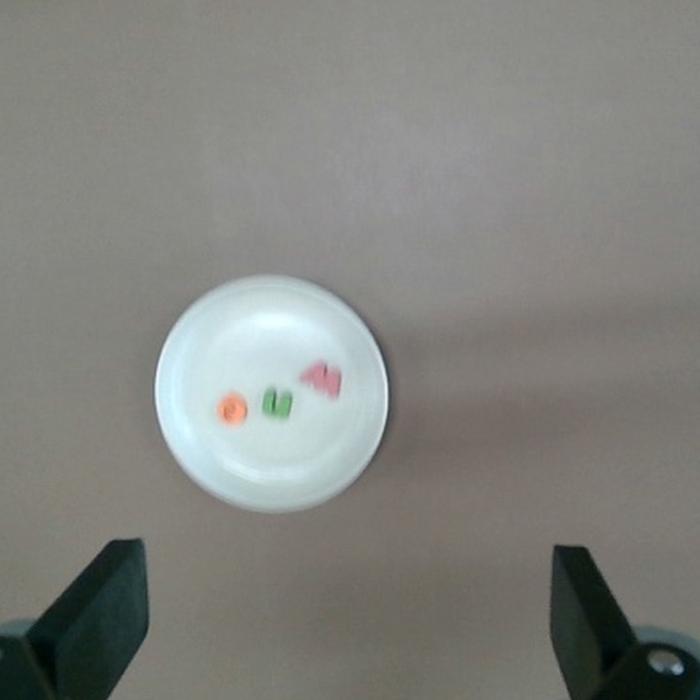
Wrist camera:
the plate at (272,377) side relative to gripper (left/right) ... Left
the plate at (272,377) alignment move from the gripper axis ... Left 3.8 inches; down 2.0 inches
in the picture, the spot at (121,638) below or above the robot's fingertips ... Below
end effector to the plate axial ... 17.0 inches
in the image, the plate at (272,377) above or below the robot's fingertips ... Above
